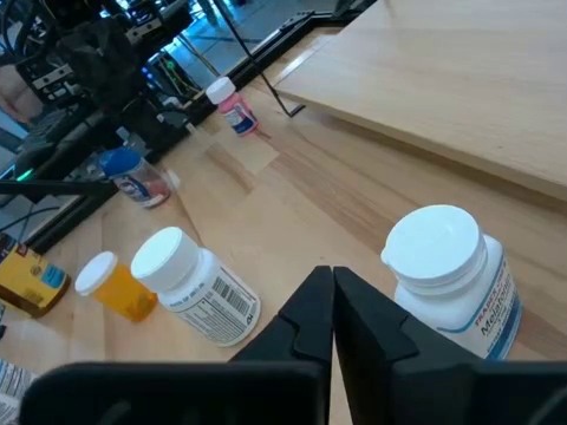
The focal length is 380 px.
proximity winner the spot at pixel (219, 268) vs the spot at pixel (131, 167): the spot at pixel (219, 268)
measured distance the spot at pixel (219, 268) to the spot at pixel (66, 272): 418 millimeters
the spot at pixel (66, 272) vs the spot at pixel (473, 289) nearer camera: the spot at pixel (473, 289)
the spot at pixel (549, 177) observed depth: 192 millimeters
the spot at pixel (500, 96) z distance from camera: 253 millimeters
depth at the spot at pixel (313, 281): 93 millimeters
